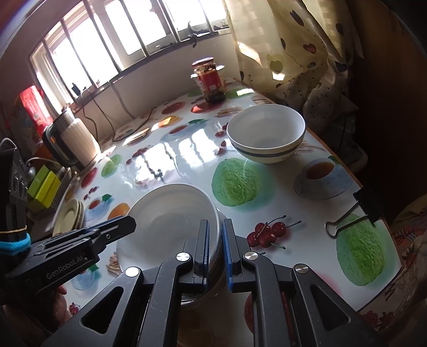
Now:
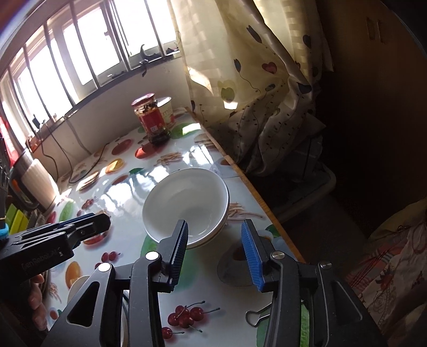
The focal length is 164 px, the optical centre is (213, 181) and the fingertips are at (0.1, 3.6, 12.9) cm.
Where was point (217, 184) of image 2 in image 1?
[290, 113]
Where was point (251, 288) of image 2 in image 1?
[328, 201]
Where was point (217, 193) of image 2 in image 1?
[293, 119]
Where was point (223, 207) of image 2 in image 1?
[300, 130]
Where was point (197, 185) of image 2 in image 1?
[272, 116]
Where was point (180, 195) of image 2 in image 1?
[257, 123]
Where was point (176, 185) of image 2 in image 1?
[252, 116]
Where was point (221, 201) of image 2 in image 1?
[296, 126]
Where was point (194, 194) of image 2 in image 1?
[270, 121]
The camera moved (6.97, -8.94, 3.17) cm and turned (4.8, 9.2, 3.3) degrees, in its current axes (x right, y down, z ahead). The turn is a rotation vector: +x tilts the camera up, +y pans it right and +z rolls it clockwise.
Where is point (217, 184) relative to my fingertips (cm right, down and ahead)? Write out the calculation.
In image 1: (290, 113)
Lens distortion: too large to triangulate
Estimated depth ≈ 20.0 cm
Right of the camera = (x - centre x) * depth / focal length = (217 - 213) * 20.0 / 164 = 0.5 cm
Down from the camera = (y - centre y) * depth / focal length = (184 - 181) * 20.0 / 164 = 0.4 cm
Offset = (right, down, depth) - fingertips = (0.5, 0.4, 20.0) - (0.1, 3.6, 12.9) = (0.4, -3.2, 7.1) cm
Between the fingers? no
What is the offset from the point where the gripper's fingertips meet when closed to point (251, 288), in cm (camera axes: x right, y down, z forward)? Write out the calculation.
In image 1: (328, 201)
Lens distortion: too large to triangulate
Estimated depth ≈ 15.5 cm
Right of the camera ≈ 4.3 cm
Down from the camera ≈ 12.2 cm
Offset = (right, down, depth) - fingertips = (4.3, 12.2, 15.5) - (0.1, 3.6, 12.9) = (4.2, 8.6, 2.6) cm
Between the fingers? no
